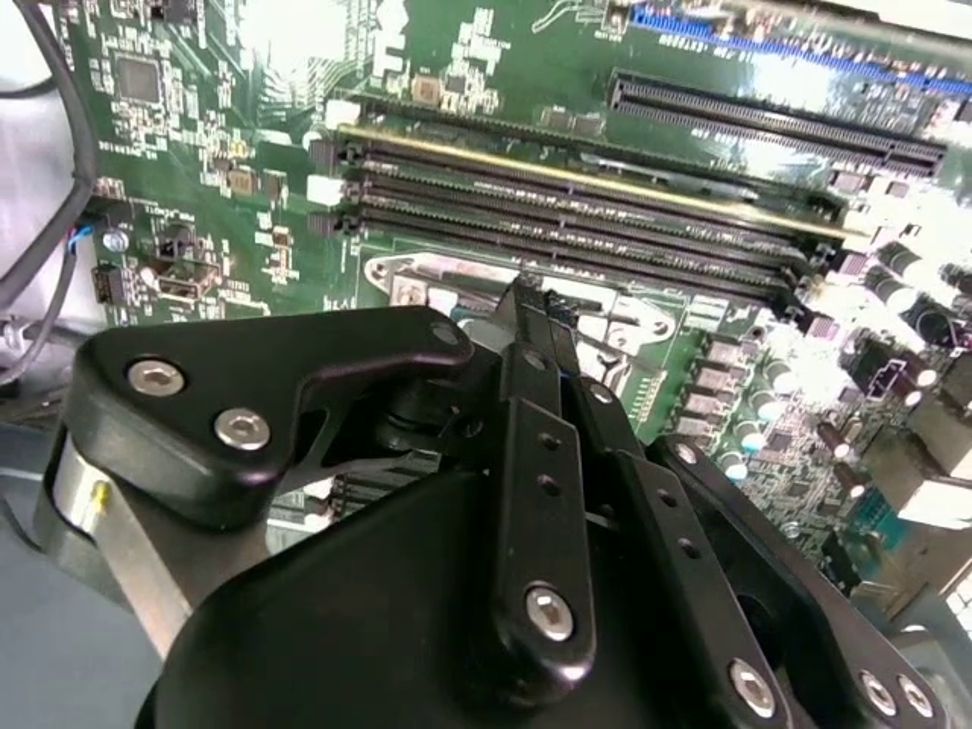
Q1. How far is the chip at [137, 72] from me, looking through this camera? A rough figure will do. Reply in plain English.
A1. The photo places the chip at [137, 72] at a depth of 17 centimeters.

